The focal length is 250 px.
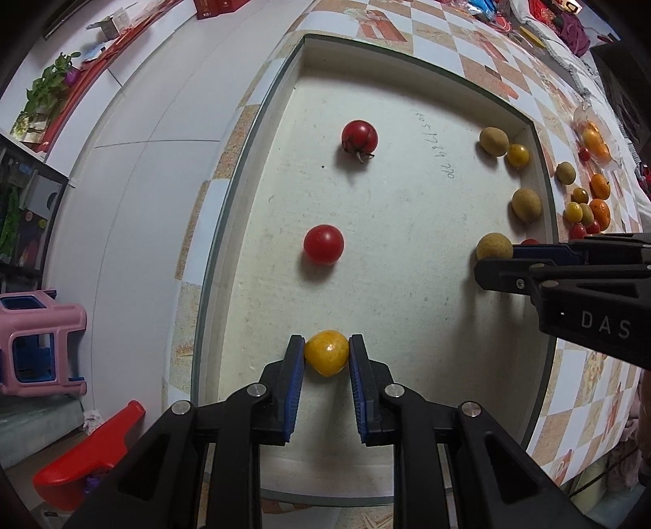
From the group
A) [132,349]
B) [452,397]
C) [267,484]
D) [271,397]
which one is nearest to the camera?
[271,397]

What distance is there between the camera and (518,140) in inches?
6.15

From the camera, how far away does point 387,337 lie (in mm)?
133

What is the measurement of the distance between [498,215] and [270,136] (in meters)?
0.17

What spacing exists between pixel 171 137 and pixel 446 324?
41.99 inches

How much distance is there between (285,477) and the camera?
105mm

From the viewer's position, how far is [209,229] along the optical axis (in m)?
0.13

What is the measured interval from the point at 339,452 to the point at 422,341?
0.276ft

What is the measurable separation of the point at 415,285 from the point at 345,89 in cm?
15.0

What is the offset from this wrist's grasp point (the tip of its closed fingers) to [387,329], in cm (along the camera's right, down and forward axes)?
(3.3, -0.6, 0.3)

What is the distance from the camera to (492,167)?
15.6 centimetres

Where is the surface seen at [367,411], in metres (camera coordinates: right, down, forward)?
(0.012, 0.041, 0.069)

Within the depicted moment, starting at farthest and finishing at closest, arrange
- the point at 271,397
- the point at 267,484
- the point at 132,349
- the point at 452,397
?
the point at 132,349 > the point at 452,397 > the point at 267,484 > the point at 271,397

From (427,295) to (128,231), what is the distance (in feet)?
3.13

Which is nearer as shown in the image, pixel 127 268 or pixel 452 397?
pixel 452 397

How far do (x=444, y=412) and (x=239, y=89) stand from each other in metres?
1.14

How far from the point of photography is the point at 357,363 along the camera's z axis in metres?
0.10

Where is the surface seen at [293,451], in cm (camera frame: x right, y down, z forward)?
(-2.0, 10.3, 12.2)

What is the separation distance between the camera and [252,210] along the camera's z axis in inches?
5.30

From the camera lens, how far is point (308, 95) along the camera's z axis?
14.7cm

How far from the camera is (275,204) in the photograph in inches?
5.34

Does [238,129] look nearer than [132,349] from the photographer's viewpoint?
Yes

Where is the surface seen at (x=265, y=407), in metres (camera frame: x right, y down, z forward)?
(-0.020, 0.041, 0.071)

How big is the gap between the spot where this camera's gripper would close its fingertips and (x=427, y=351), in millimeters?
59

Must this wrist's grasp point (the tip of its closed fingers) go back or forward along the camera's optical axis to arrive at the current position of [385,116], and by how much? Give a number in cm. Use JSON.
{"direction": "forward", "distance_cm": 1.9}

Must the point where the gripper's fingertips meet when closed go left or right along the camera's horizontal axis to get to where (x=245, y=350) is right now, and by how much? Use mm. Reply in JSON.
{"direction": "left", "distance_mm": 44}
